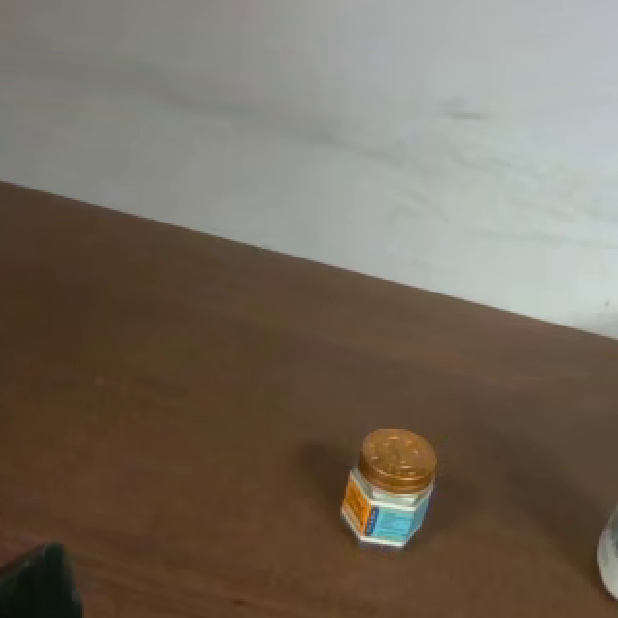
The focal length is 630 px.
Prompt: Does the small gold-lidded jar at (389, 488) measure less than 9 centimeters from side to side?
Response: Yep

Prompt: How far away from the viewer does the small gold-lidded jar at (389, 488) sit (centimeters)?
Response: 31.1

